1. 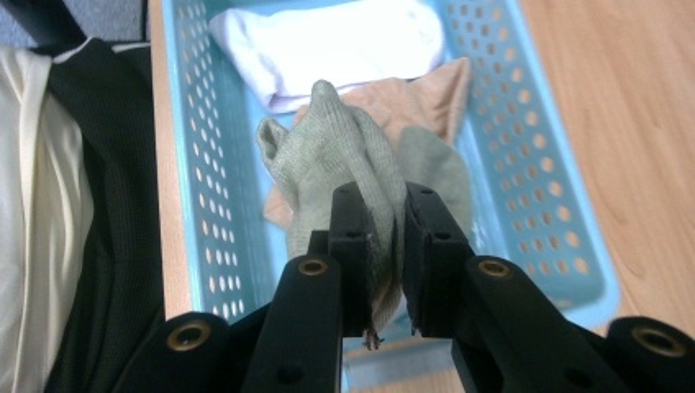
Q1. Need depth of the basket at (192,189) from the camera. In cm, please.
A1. 18.2 centimetres.

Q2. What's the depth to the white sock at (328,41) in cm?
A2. 28.1 centimetres.

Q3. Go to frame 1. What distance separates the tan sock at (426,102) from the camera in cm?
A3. 27.4 centimetres.

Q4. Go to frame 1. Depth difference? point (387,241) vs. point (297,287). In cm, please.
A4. 2.8 centimetres.

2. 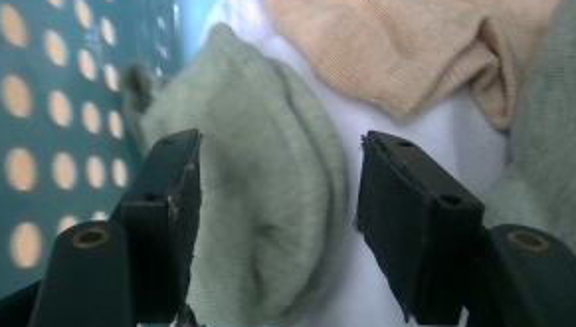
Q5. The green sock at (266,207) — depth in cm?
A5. 11.3 centimetres.

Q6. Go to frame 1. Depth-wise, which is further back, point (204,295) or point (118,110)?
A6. Point (118,110).

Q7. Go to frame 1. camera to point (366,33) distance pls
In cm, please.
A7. 28.8 centimetres.

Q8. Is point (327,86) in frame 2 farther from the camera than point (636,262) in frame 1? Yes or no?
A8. No.

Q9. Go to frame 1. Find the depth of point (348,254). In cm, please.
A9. 7.7 centimetres.

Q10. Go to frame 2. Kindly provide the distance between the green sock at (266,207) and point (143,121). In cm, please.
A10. 4.5 centimetres.

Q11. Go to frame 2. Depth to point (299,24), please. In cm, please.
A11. 12.8 centimetres.

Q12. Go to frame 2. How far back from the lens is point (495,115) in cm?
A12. 13.3 centimetres.

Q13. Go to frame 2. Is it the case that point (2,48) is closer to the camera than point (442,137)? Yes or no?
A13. Yes.

